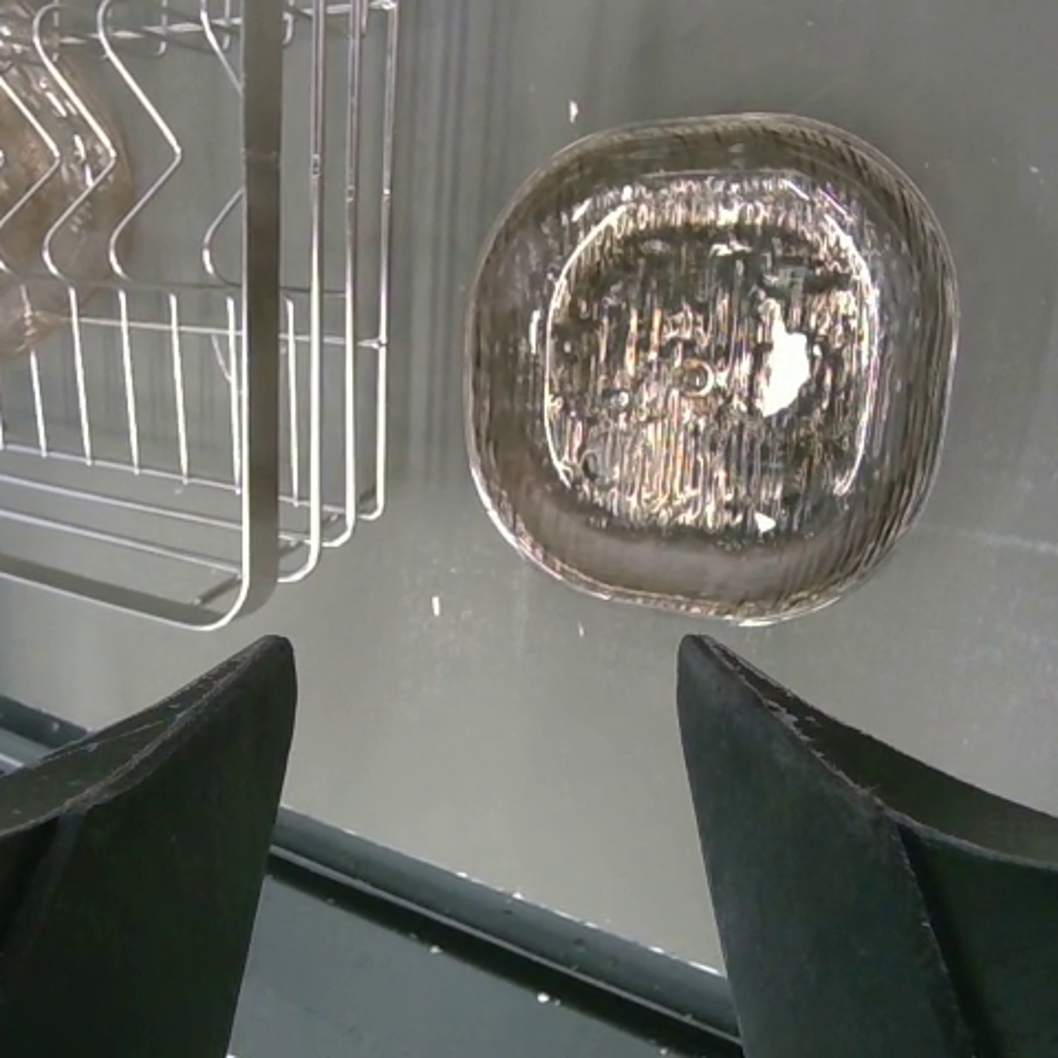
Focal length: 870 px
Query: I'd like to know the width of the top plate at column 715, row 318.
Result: Probably around 0.148m.
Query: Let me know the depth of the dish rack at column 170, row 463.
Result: About 0.396m.
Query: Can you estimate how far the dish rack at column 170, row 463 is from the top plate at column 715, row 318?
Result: That's roughly 0.257m.
